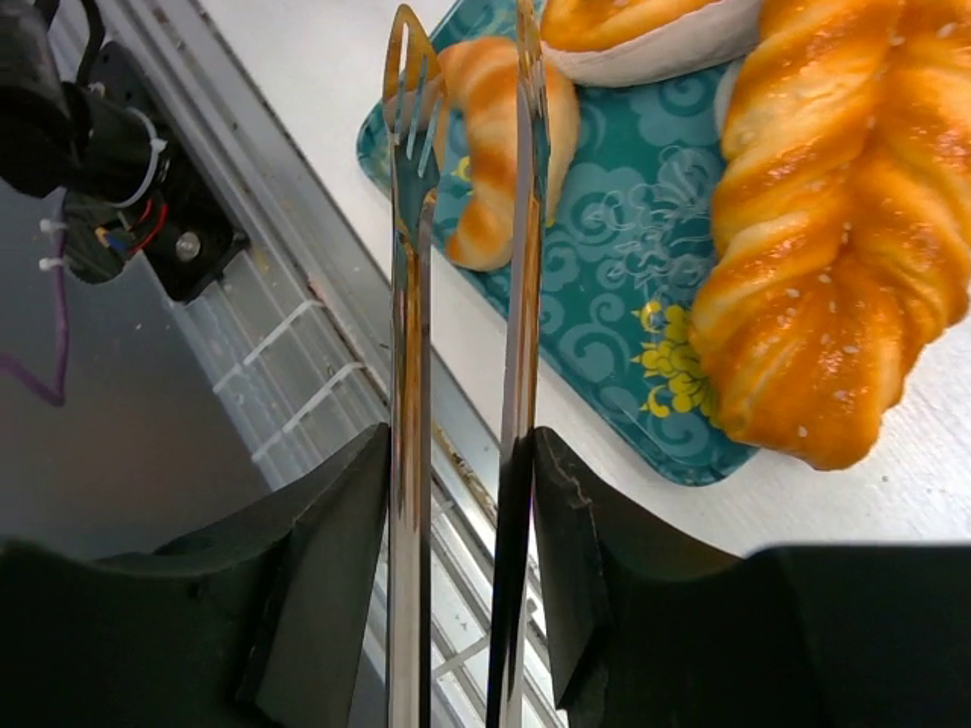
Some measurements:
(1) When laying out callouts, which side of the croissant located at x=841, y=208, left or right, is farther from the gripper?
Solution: Right
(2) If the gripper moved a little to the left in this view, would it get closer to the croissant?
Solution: No
